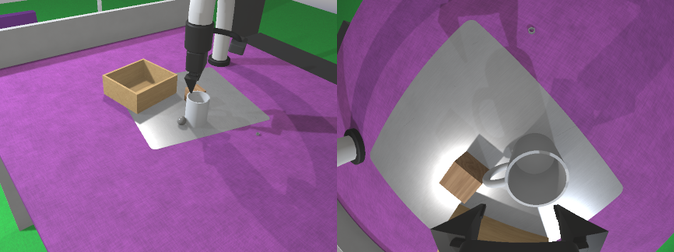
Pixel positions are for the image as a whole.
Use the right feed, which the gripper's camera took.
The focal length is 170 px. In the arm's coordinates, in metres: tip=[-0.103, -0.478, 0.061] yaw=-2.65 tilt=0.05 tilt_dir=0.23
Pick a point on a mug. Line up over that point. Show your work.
Mug: at (532, 172)
Going straight down, the gripper lands at: (523, 166)
Error right in the picture ≈ 0.014 m
Error up in the picture ≈ -0.010 m
Picture right, in the arm's axes = (cos(yaw), sin(yaw)) = (cos(-2.65), sin(-2.65)) = (-0.882, -0.472)
Picture up, in the arm's axes = (-sin(yaw), cos(yaw)) = (0.472, -0.882)
Move = error right × picture right + error up × picture up = 0.014 × (-0.882, -0.472) + (-0.010) × (0.472, -0.882) = (-0.017, 0.002) m
New position = tip + move = (-0.103, -0.478) + (-0.017, 0.002) = (-0.120, -0.476) m
Length of the move = √((-0.017)² + 0.002²) = 0.017 m
Lined up before the move (within 0.02 m)? 0.017 < 0.02, so yes
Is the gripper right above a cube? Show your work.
Cube: at (464, 176)
Going straight down, the gripper lands at: (523, 166)
Error right in the picture ≈ -0.078 m
Error up in the picture ≈ -0.001 m
Picture right, in the arm's axes = (cos(yaw), sin(yaw)) = (cos(-2.65), sin(-2.65)) = (-0.882, -0.472)
Picture up, in the arm's axes = (-sin(yaw), cos(yaw)) = (0.472, -0.882)
Move = error right × picture right + error up × picture up = -0.078 × (-0.882, -0.472) + (-0.001) × (0.472, -0.882) = (0.068, 0.038) m
New position = tip + move = (-0.103, -0.478) + (0.068, 0.038) = (-0.035, -0.440) m
Length of the move = √(0.068² + 0.038²) = 0.078 m
Lined up (within 0.02 m)? 0.078 ≥ 0.02, so no
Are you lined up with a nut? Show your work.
Nut: at (532, 28)
Going straight down, the gripper lands at: (523, 166)
Error right in the picture ≈ 0.012 m
Error up in the picture ≈ 0.209 m
Picture right, in the arm's axes = (cos(yaw), sin(yaw)) = (cos(-2.65), sin(-2.65)) = (-0.882, -0.472)
Picture up, in the arm's axes = (-sin(yaw), cos(yaw)) = (0.472, -0.882)
Move = error right × picture right + error up × picture up = 0.012 × (-0.882, -0.472) + 0.209 × (0.472, -0.882) = (0.088, -0.190) m
New position = tip + move = (-0.103, -0.478) + (0.088, -0.190) = (-0.015, -0.668) m
Length of the move = √(0.088² + (-0.190)²) = 0.209 m
Lined up (within 0.02 m)? 0.209 ≥ 0.02, so no
